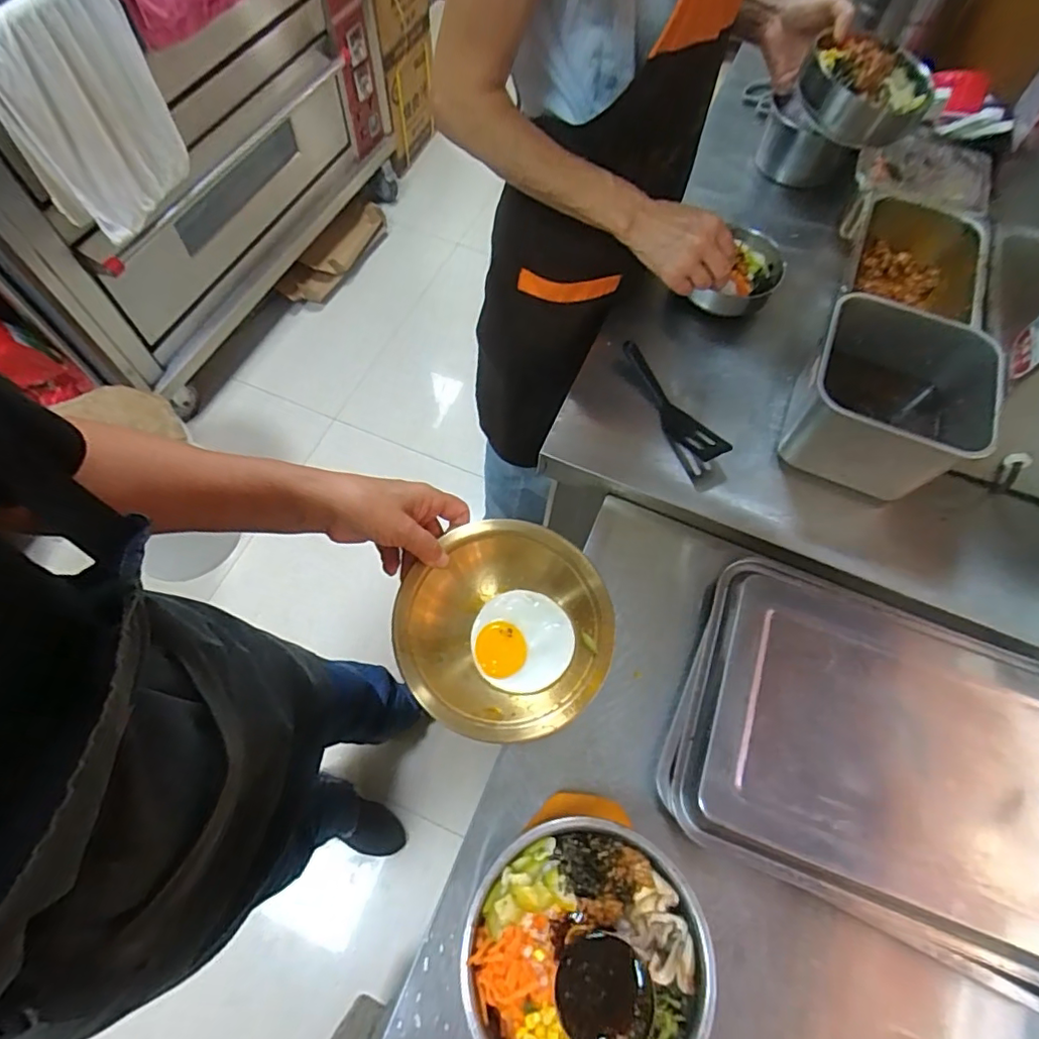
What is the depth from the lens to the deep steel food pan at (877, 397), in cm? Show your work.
Edges: (800, 374), (996, 439)
True size across the view ~ 23.8 cm
Size in pixels = sqrt((996 - 800)**2 + (439 - 374)**2) = 206 px
Focal length ~ 570 px
Depth = focal length * true size / size in pixels = 570 * 23.8 / 206 = 65.9 cm
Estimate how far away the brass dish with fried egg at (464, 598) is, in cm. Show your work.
Edges: (503, 519), (503, 744)
True size across the view ~ 18.5 cm
Size in pixels = 744 - 519 = 225 px
Depth = focal length * true size / size in pixels = 570 * 18.5 / 225 = 46.9 cm
